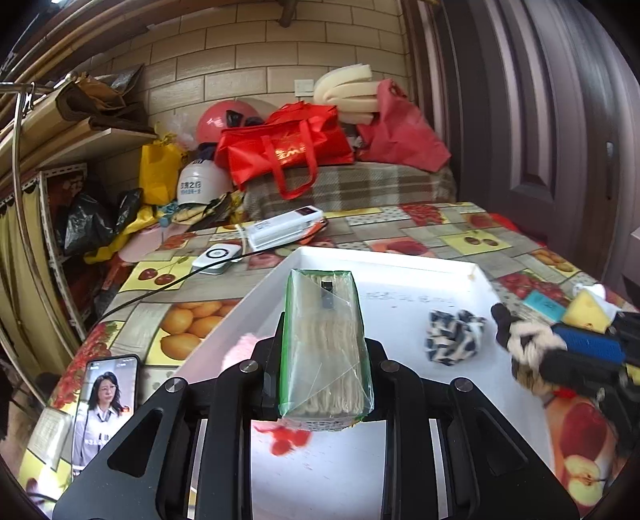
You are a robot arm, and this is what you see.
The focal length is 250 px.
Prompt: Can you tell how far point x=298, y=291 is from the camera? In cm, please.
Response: 8.2 cm.

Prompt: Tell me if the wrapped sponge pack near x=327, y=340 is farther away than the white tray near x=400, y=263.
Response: No.

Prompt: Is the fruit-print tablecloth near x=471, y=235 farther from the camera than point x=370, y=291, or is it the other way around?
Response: It would be the fruit-print tablecloth near x=471, y=235.

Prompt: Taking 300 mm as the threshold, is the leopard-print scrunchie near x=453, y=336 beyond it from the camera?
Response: No.

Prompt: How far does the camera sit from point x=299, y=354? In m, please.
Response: It's roughly 0.066 m from the lens.

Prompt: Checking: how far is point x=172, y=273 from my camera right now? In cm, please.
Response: Estimated at 37.0 cm.

